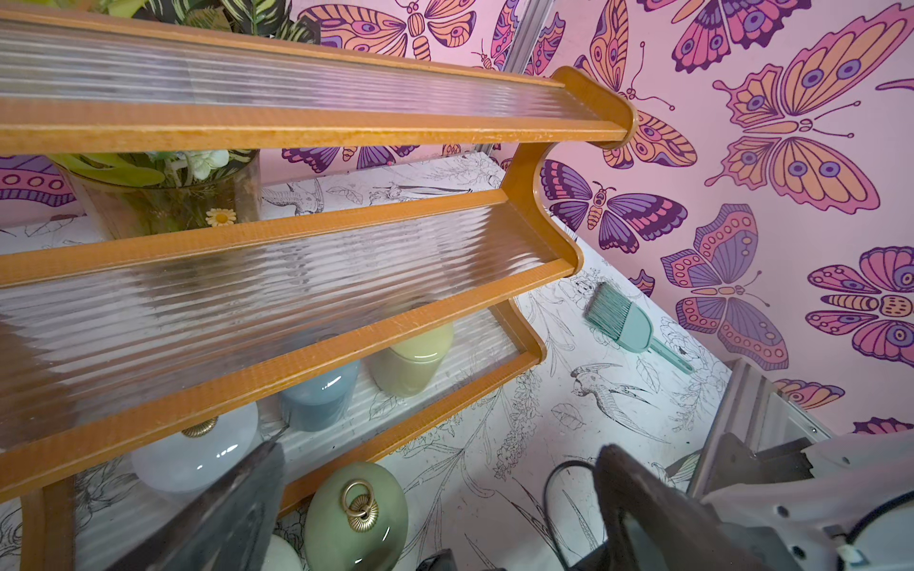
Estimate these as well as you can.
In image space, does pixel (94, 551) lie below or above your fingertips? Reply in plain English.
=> In the picture, pixel (94, 551) is below the fingertips.
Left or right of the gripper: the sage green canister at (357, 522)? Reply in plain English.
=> With the gripper as reference, the sage green canister at (357, 522) sits to the left.
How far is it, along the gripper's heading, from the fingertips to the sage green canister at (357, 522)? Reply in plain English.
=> The along-axis distance from the fingertips to the sage green canister at (357, 522) works out to 0.067 meters.
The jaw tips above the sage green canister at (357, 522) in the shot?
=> Yes.
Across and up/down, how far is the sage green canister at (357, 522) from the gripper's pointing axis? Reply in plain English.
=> To line the gripper up with the sage green canister at (357, 522) in its own frame, it should move 0.060 meters to the left and 0.156 meters down.
